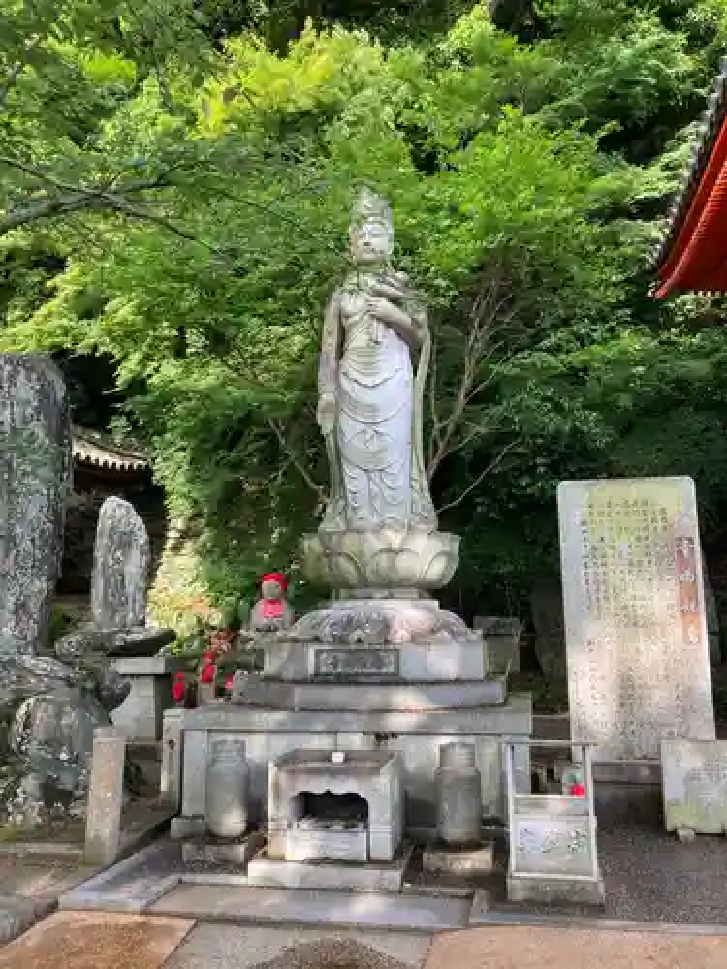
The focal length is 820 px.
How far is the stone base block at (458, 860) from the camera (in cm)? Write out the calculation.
Edges: (421, 864), (494, 858)
True size ≈ 39.2 cm
Apparent size = √((494 - 421)² + (864 - 858)²) = 73 px
Distance = focal length × true size / apparent size = 820 × 39.2 / 73 = 440.3 cm
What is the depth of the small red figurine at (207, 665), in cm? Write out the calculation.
Edges: (209, 651), (207, 683)
True size ≈ 33.5 cm
Apparent size = √((209 - 207)² + (683 - 651)²) = 32 px
Distance = focal length × true size / apparent size = 820 × 33.5 / 32 = 858.4 cm
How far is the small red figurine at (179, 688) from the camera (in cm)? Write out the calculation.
Edges: (180, 670), (177, 706)
True size ≈ 37.1 cm
Apparent size = √((180 - 177)² + (706 - 670)²) = 36 px
Distance = focal length × true size / apparent size = 820 × 37.1 / 36 = 845.1 cm
